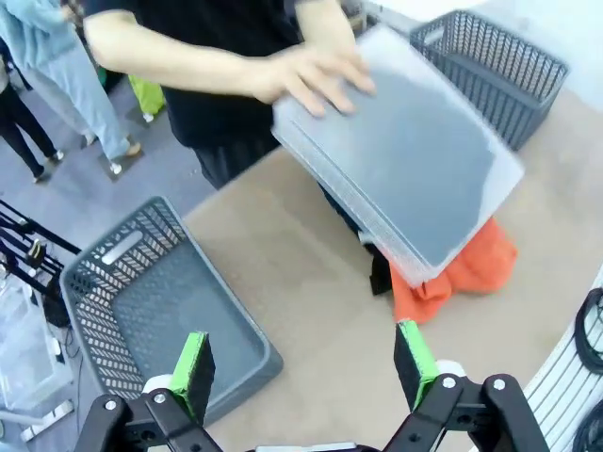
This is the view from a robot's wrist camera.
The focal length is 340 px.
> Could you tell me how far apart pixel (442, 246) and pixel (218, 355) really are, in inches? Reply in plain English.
Roughly 13.6in in a straight line.
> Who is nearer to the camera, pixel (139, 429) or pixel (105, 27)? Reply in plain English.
I'd say pixel (139, 429).
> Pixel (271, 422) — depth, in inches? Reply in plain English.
16.4in, roughly.
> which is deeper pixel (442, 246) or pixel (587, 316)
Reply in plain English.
Pixel (587, 316) is further.
